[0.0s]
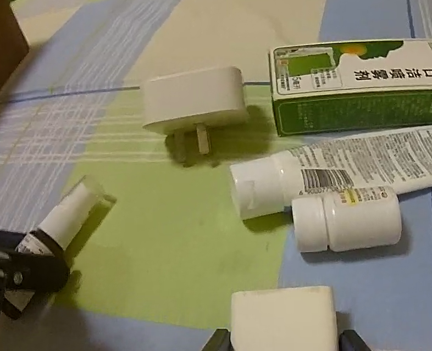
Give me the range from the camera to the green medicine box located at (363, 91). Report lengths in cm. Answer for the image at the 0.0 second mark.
21.5 cm, roughly.
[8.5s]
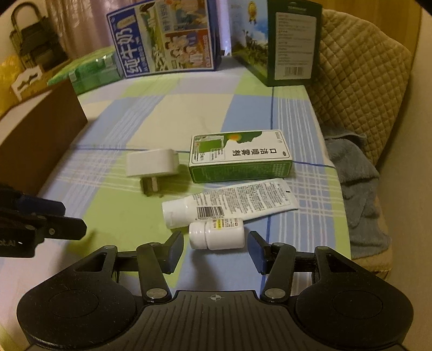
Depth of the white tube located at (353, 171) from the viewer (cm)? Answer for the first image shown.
Somewhere near 20.0 cm.
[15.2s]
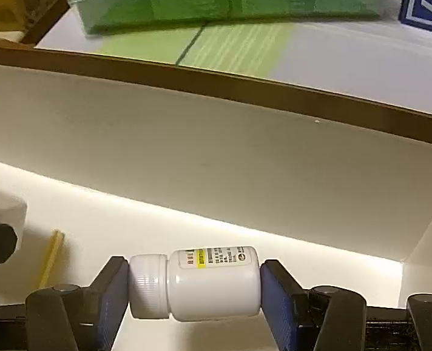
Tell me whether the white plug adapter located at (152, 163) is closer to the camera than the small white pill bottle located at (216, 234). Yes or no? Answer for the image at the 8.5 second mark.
No
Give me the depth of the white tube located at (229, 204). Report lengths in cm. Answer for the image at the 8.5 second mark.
The camera is 20.1 cm from the white tube located at (229, 204).
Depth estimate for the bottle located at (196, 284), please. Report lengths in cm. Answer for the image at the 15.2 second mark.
Approximately 13.4 cm.
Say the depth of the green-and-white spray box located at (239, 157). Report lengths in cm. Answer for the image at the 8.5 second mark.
Approximately 21.8 cm.
